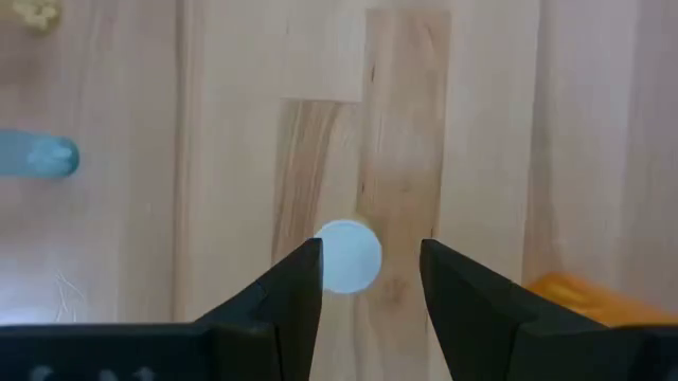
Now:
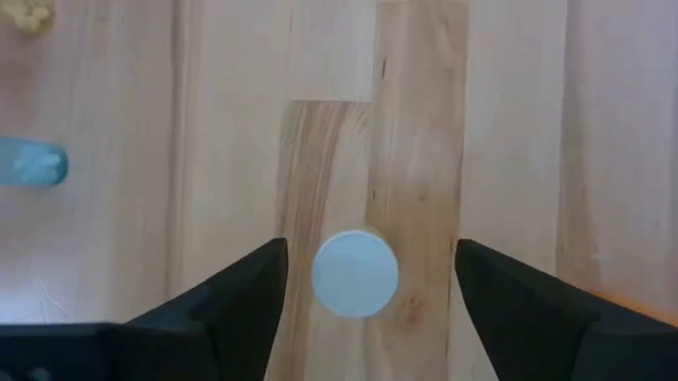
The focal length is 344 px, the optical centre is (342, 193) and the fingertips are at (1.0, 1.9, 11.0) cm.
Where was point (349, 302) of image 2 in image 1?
[339, 286]
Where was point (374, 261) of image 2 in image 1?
[360, 248]
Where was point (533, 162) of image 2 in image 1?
[505, 160]
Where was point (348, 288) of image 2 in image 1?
[337, 270]
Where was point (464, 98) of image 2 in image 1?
[445, 99]
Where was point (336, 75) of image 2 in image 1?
[328, 77]
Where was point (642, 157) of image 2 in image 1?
[600, 156]
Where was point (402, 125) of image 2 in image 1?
[389, 123]
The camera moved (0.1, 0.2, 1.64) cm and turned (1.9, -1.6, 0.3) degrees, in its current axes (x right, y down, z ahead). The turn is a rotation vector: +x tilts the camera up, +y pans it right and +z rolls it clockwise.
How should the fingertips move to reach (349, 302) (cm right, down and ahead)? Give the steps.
Same point in image 1: (339, 286)
Lens distortion: small, but the point shifts too little to triangulate reliably
Depth by eye: about 10.4 cm
Right of the camera = (x - centre x) * depth / focal length = (349 - 342) * 10.4 / 344 = 0.2 cm
Down from the camera = (y - centre y) * depth / focal length = (302 - 193) * 10.4 / 344 = 3.3 cm
Offset = (right, down, depth) - fingertips = (0.2, 3.3, 10.4) - (1.0, 1.9, 11.0) = (-0.8, 1.4, -0.6) cm
If I closed now, would that point be between the fingertips? maybe
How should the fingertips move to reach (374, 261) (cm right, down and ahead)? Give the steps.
Same point in image 1: (360, 248)
Lens distortion: small
Without the rotation = (360, 248) rotated by (-1.9, 1.6, -0.3) degrees = (370, 260)
Parallax in x = 370 - 374 = -4 px, too small to triangulate
Depth by eye: about 10.3 cm
Right of the camera = (x - centre x) * depth / focal length = (374 - 342) * 10.3 / 344 = 1.0 cm
Down from the camera = (y - centre y) * depth / focal length = (261 - 193) * 10.3 / 344 = 2.0 cm
Offset = (right, down, depth) - fingertips = (1.0, 2.0, 10.3) - (1.0, 1.9, 11.0) = (0.0, 0.1, -0.7) cm
If I closed now, would that point be between the fingertips? yes
